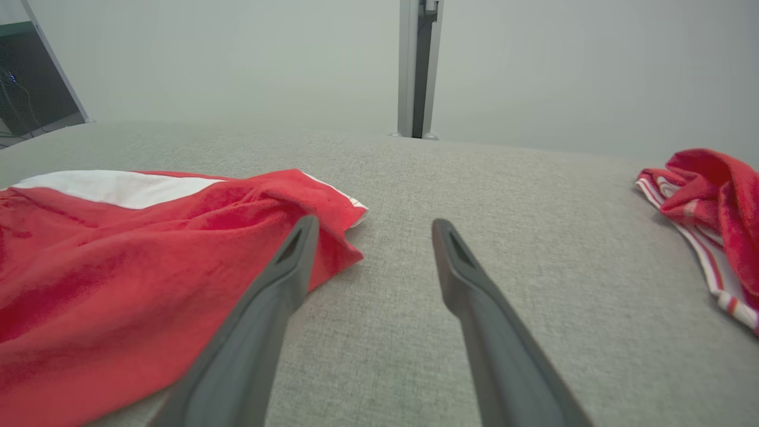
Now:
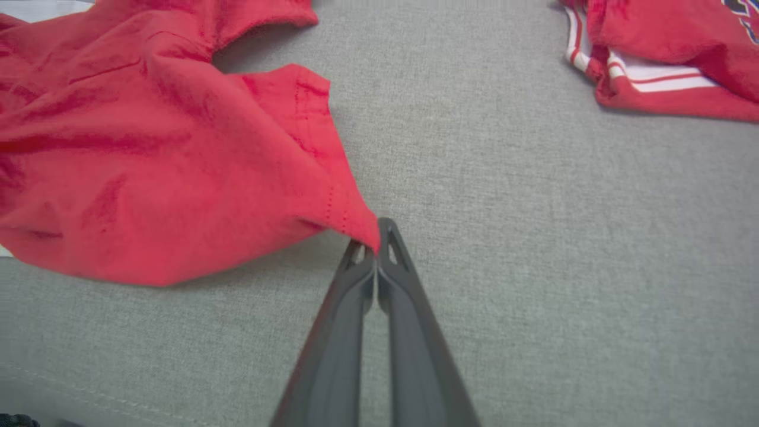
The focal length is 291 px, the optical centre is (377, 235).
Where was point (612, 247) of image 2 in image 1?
out of view
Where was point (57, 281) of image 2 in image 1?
out of view
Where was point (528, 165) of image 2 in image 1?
out of view
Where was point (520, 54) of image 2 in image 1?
[658, 293]
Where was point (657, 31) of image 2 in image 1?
out of view
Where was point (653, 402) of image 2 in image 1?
out of view
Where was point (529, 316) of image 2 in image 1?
out of view
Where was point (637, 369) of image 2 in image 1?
out of view
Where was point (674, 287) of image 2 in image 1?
out of view
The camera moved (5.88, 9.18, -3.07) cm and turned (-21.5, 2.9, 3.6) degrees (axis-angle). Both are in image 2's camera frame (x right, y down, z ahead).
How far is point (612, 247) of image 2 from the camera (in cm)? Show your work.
In image 1: out of view, so can't triangulate
Estimated depth ≈ 14.3 cm
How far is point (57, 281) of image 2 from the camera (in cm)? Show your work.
In image 1: out of view, so can't triangulate
Estimated depth ≈ 14.5 cm
